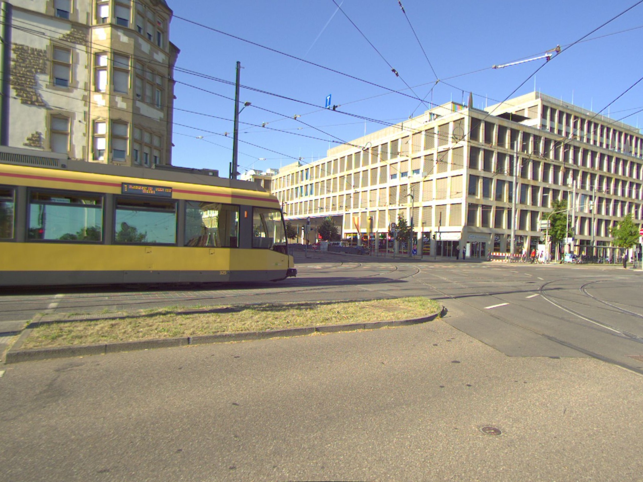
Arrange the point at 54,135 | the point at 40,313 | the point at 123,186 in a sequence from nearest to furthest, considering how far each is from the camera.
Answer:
the point at 40,313 < the point at 123,186 < the point at 54,135

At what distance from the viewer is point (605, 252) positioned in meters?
71.1

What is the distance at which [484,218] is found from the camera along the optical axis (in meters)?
55.0

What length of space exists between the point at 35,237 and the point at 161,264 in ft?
9.51

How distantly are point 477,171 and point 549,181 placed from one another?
1716 centimetres

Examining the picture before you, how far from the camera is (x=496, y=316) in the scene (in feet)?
27.7

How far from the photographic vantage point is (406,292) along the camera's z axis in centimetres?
1211

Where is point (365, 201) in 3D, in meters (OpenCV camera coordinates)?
(8.00, -7.03, 72.04)

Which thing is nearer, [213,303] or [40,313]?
[40,313]

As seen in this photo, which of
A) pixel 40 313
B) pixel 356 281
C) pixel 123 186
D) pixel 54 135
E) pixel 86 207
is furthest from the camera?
pixel 54 135

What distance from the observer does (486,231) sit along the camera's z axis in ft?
182

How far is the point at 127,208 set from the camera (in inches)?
416

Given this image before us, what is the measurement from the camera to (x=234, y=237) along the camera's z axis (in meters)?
14.5

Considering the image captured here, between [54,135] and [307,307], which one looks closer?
[307,307]

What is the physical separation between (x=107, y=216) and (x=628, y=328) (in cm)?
1203

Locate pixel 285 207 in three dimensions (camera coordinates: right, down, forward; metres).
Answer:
(-1.18, -1.05, 13.13)

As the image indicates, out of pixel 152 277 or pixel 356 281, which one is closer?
pixel 152 277

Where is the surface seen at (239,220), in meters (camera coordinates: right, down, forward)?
(-2.98, -0.71, 14.51)

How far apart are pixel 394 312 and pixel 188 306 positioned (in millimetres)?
4015

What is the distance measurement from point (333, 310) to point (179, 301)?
143 inches

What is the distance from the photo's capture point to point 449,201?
55.0 meters

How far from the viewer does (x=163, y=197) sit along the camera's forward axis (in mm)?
11052

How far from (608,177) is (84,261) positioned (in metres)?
85.2
